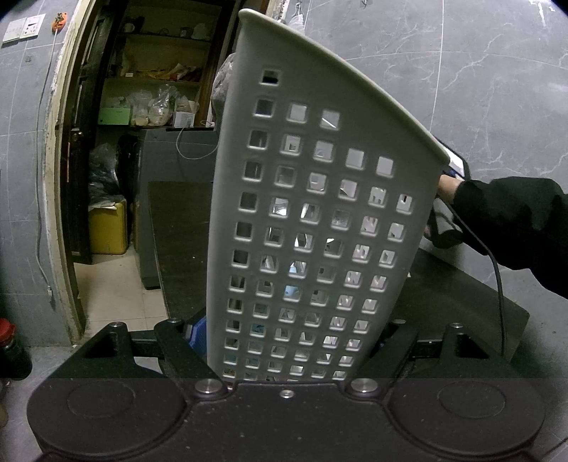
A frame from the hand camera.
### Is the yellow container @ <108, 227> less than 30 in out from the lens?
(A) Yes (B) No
(B) No

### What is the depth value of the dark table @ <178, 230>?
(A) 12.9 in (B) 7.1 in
(A) 12.9 in

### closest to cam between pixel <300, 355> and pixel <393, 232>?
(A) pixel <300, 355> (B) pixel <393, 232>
(B) pixel <393, 232>

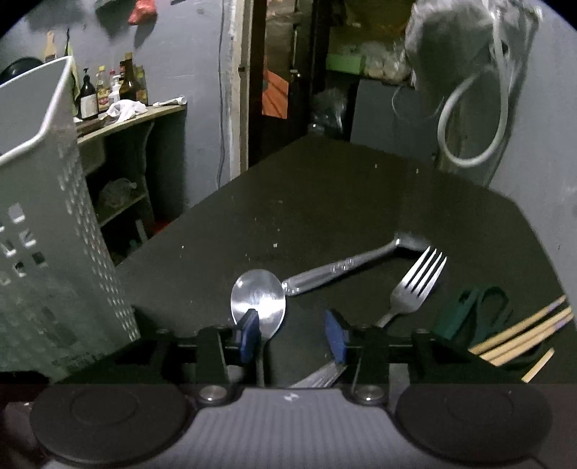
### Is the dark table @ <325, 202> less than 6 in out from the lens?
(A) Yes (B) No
(B) No

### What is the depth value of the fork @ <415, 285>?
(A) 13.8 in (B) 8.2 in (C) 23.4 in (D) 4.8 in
(B) 8.2 in

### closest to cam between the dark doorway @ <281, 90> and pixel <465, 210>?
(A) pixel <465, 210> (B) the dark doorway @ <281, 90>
(A) pixel <465, 210>

